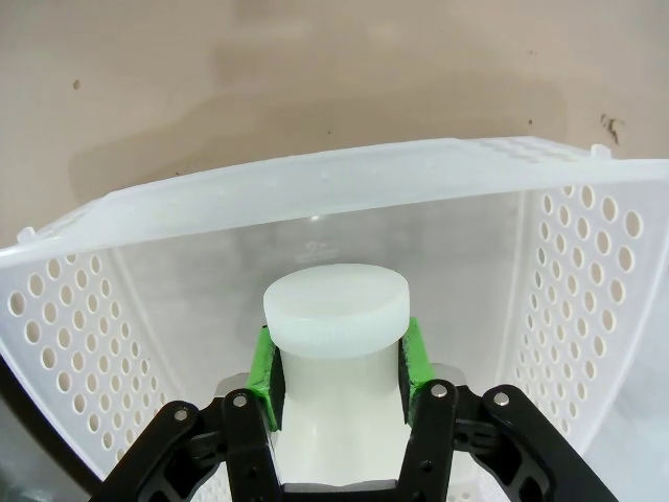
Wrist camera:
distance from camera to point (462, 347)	18.6 centimetres
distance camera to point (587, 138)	13.6 centimetres
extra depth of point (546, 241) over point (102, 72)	2.5 centimetres
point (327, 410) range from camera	12.6 centimetres
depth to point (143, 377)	16.5 centimetres
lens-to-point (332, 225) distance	15.2 centimetres
